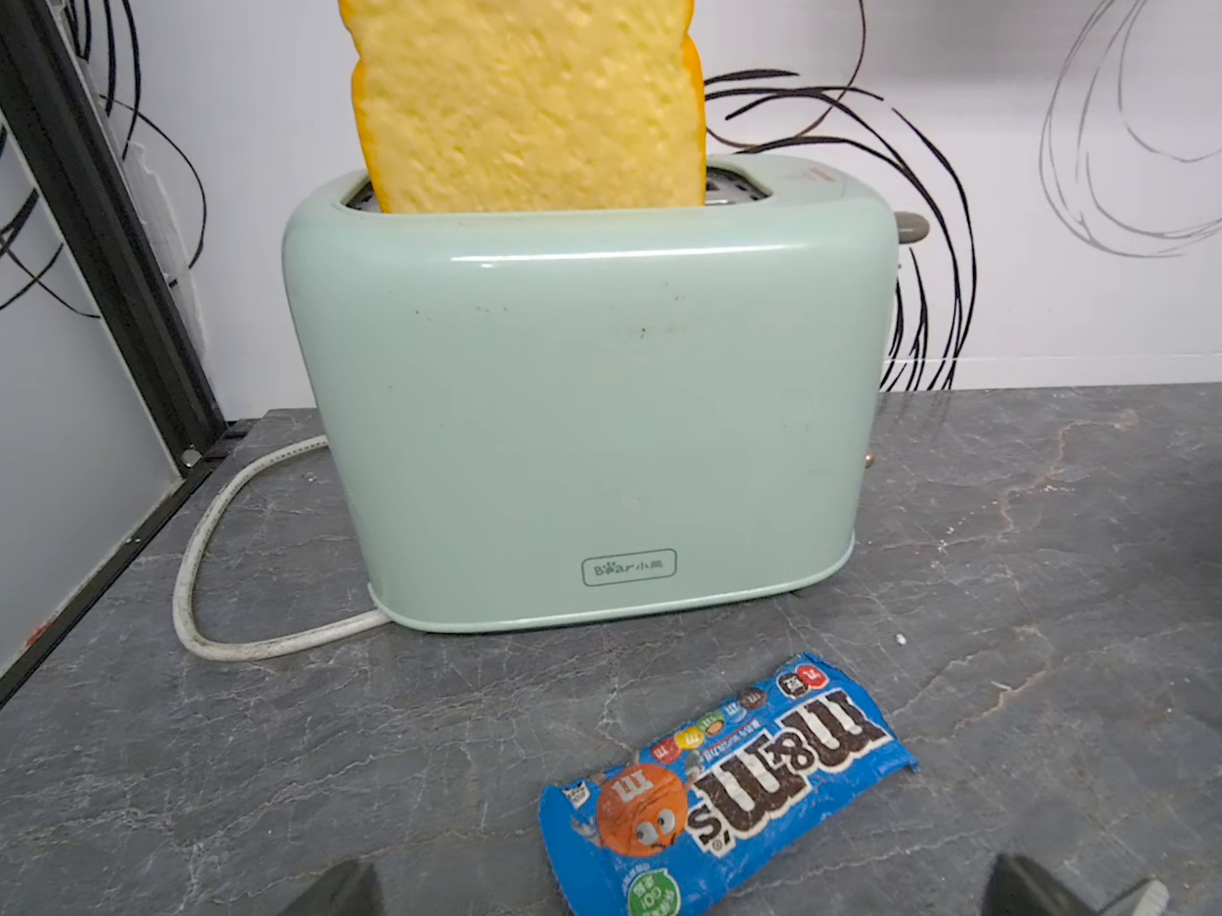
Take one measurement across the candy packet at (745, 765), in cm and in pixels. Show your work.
True size ≈ 12.7 cm
Endpoints: (568, 903), (854, 681)
Size in the image = √((854 − 568)² + (903 − 681)²) = 362 px
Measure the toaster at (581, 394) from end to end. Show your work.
True size ≈ 20.5 cm
Endpoints: (317, 405), (877, 382)
Size in the image = √((877 − 317)² + (405 − 382)²) = 560 px
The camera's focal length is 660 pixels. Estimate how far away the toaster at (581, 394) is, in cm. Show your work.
Depth = focal length × true size ÷ size in the image = 660 × 20.5 ÷ 560 = 24.2 cm
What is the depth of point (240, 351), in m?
0.48
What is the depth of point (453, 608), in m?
0.27
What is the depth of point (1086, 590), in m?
0.32
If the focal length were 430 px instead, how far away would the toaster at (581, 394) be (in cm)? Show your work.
Depth = focal length × true size ÷ size in the image = 430 × 20.5 ÷ 560 = 15.7 cm
